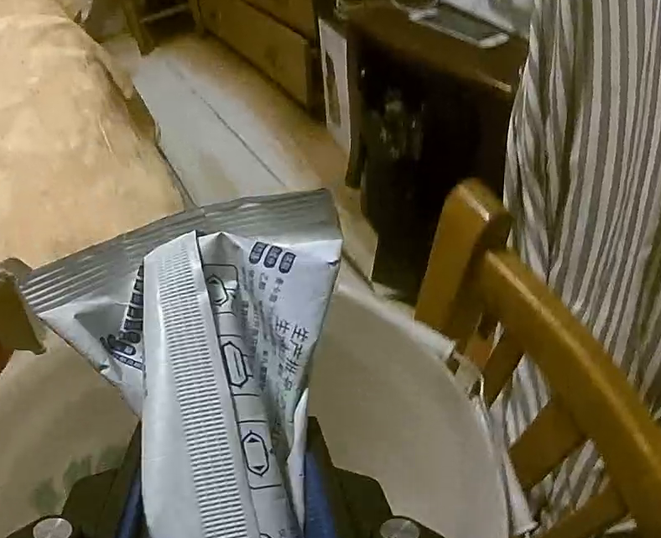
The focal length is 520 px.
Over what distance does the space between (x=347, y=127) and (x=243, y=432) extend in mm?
1188

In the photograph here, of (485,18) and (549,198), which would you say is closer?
(549,198)

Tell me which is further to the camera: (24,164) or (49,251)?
(24,164)

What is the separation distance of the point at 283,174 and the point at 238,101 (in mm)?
393

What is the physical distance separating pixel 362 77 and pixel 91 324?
0.868 metres

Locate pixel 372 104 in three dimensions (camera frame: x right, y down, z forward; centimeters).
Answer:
(8.2, -29.3, 89.3)

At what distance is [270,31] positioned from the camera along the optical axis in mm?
1308

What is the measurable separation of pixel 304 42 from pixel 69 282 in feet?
3.978

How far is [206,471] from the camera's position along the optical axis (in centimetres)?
8.9

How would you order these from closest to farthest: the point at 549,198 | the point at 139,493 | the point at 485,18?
the point at 139,493, the point at 549,198, the point at 485,18

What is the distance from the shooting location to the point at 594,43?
1.473 feet

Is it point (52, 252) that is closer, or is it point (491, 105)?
point (52, 252)

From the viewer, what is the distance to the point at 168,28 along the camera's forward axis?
1.818 m

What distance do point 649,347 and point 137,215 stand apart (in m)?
0.494

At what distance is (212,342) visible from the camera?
4.10 inches

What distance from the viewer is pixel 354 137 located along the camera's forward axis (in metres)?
1.066

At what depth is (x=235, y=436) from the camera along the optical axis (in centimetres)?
9.4

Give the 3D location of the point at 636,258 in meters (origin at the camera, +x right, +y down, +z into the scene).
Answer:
(0.296, -0.013, 0.430)

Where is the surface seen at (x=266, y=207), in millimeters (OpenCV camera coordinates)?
(-16, -15, 127)

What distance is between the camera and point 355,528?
83 mm

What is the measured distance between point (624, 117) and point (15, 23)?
86.5 centimetres

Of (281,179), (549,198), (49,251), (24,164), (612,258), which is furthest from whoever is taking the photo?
(281,179)

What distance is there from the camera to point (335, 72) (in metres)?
1.140
